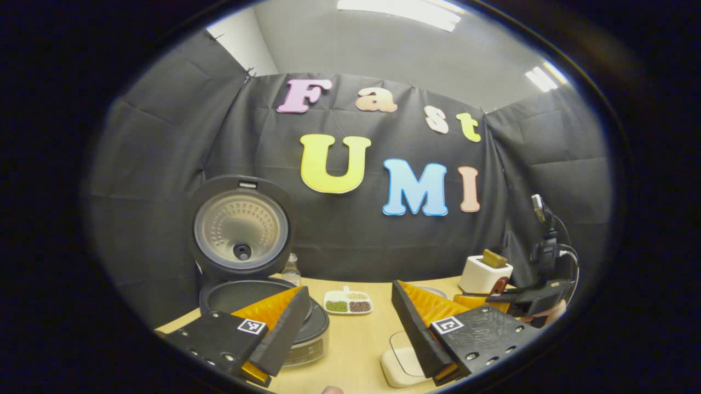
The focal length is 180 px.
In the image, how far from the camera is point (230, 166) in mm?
737

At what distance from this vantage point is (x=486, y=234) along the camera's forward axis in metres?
0.852

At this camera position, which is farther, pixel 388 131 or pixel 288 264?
pixel 388 131

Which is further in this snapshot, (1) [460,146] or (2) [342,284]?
(1) [460,146]

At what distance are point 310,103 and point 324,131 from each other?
0.865 feet

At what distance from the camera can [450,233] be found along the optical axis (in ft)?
2.782

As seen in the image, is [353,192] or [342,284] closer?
[342,284]

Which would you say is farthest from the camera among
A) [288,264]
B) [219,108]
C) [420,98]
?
[420,98]

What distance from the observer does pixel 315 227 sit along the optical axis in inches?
31.60

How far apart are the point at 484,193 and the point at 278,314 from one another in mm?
1198

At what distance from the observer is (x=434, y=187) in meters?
0.854

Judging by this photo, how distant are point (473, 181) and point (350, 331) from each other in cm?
105.5

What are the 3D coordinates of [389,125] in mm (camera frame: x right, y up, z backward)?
(214, 476, -896)

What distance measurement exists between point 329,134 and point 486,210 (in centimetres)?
107.7

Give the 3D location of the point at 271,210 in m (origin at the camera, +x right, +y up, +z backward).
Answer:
(-0.176, -0.028, -0.358)

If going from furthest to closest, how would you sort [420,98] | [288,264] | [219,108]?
1. [420,98]
2. [219,108]
3. [288,264]

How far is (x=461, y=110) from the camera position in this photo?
916mm

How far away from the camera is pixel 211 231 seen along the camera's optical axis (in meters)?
0.272

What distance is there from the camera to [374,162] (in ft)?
2.867

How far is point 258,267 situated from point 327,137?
0.769 metres

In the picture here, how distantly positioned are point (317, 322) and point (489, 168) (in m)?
1.263

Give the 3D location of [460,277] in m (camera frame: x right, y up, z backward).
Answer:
(0.565, -0.459, -0.688)

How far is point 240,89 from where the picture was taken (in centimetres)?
82.1
